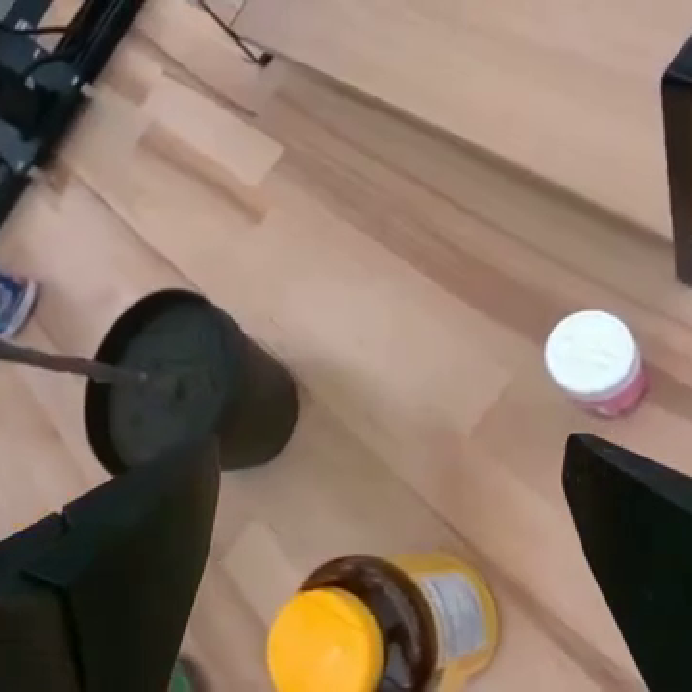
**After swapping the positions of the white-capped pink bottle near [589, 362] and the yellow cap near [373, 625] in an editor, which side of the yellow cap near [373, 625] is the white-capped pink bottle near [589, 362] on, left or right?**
Left.

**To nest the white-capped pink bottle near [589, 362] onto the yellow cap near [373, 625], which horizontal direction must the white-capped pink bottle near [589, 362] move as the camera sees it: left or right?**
Left.

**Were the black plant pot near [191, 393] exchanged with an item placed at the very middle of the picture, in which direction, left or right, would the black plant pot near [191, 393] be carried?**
Right.

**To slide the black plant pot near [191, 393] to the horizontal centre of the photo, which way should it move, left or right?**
Right.

